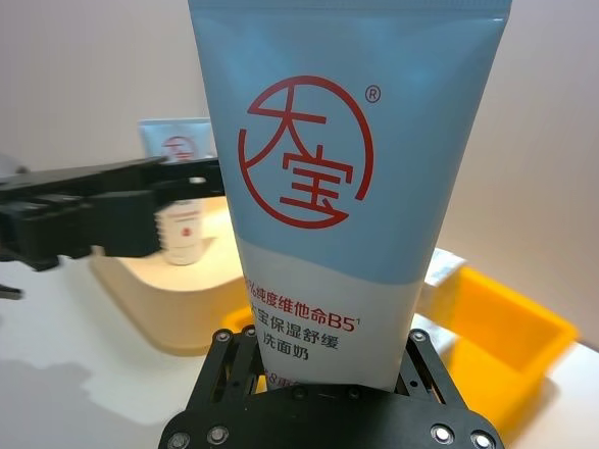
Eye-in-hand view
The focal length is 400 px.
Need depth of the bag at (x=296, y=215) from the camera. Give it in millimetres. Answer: Not in frame
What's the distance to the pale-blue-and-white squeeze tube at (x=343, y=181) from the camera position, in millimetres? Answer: 91
